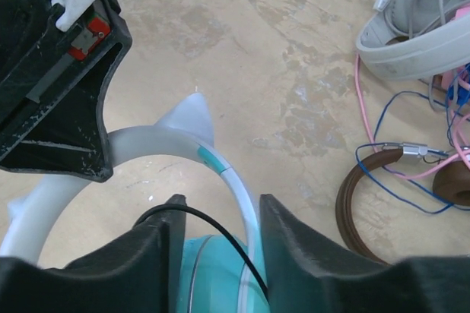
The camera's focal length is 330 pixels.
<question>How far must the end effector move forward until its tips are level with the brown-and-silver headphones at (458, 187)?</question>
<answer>11.5 centimeters</answer>
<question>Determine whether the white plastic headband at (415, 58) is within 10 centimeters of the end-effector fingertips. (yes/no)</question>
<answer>no</answer>
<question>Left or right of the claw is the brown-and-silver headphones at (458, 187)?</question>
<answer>right</answer>
